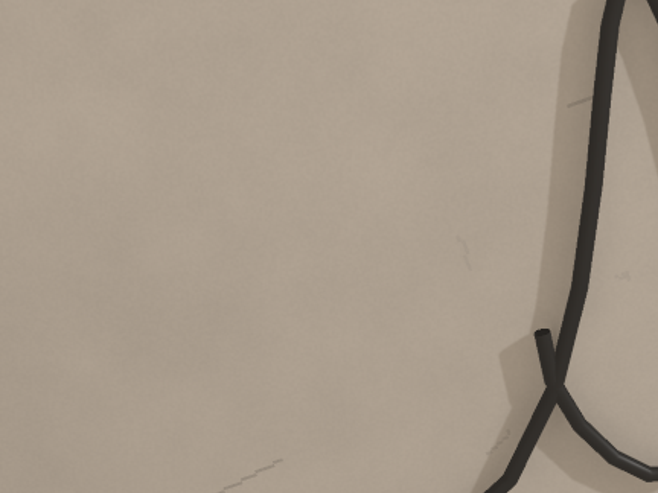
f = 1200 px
Any idea how far the point at 223,454 is from the point at 223,270? Use metres. -> About 0.044 metres.
Estimate the camera's range to the point at 89,251. Use metres. -> About 0.252 metres.
I'd like the distance from the camera to the point at 223,454. Use metres. -> About 0.266 metres.
What's the camera depth reading for the point at 233,326? Use metres. -> About 0.256 metres.
Please determine how far apart the point at 233,326 and the point at 37,484 are. Use metres. -> About 0.060 metres.
